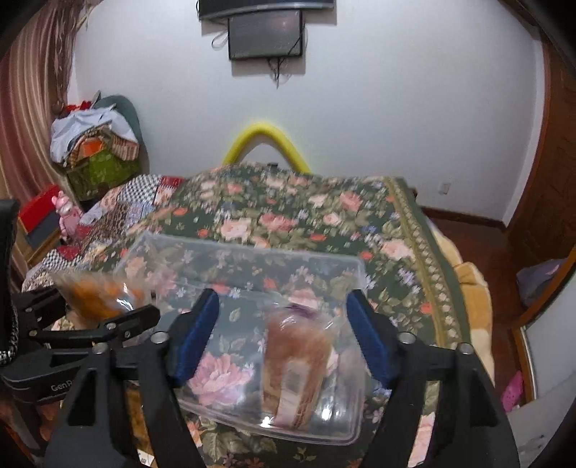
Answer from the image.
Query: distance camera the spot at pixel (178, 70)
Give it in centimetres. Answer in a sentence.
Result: Judging by eye, the spot at pixel (178, 70) is 96.3 cm from the camera.
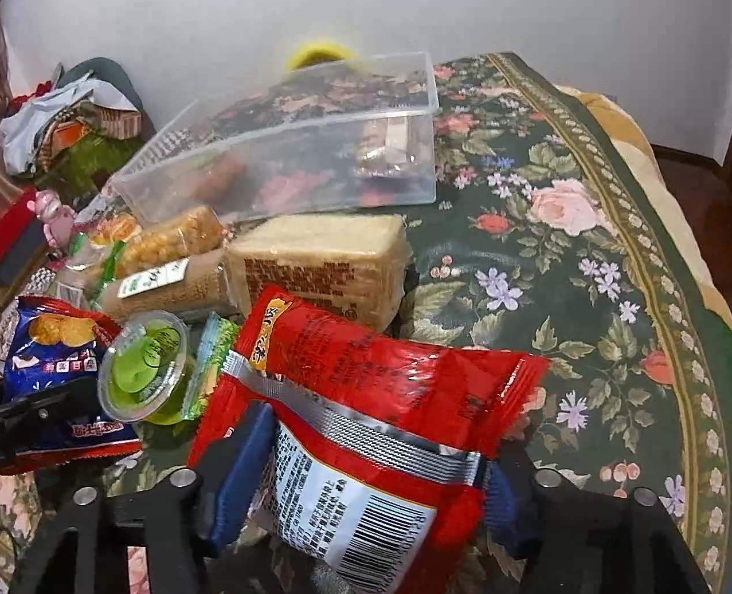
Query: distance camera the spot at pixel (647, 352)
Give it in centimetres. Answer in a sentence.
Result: Judging by eye, the spot at pixel (647, 352) is 12.4 cm from the camera.
